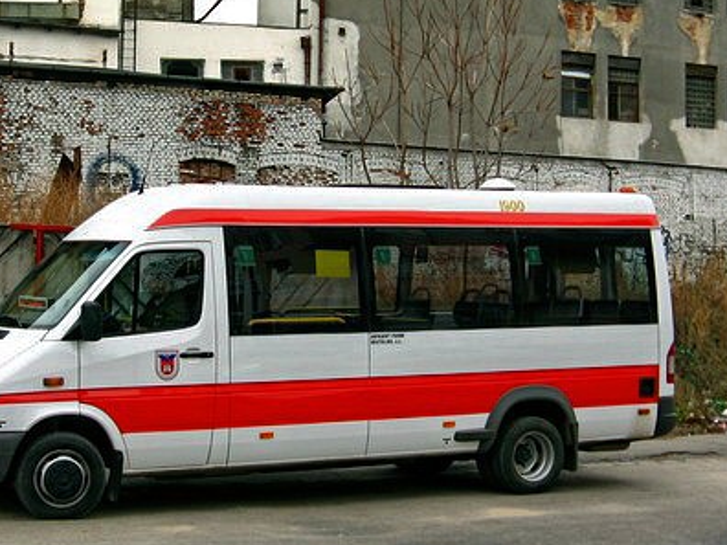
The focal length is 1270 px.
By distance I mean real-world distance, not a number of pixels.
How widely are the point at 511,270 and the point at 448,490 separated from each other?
210cm

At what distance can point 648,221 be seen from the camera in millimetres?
12209

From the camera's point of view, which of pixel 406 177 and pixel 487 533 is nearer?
pixel 487 533

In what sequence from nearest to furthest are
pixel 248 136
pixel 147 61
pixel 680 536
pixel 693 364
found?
pixel 680 536 < pixel 693 364 < pixel 248 136 < pixel 147 61

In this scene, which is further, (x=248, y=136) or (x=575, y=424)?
(x=248, y=136)

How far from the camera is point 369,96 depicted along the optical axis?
30230 mm

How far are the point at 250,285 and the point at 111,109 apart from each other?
1274 cm

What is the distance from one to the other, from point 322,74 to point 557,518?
2163 centimetres

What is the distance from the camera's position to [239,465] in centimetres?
1020

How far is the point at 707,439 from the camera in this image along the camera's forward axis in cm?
1602

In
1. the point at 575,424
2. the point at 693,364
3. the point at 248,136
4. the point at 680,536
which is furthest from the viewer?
the point at 248,136

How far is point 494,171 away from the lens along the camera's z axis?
2269cm

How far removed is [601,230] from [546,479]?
7.73 ft

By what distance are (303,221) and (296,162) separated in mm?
12129

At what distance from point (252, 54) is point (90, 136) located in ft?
32.3

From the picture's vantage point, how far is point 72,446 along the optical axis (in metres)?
9.55

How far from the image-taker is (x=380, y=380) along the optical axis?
1071cm

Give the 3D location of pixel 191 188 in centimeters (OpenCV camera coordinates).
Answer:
(-141, -69, 1032)

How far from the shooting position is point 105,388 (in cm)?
962

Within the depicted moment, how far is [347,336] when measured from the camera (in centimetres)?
1061

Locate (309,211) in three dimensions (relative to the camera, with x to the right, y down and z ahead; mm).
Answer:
(-455, -509, 10619)

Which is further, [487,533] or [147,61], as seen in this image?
[147,61]

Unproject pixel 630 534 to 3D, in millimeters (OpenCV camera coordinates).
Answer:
(1944, 1916, 9434)
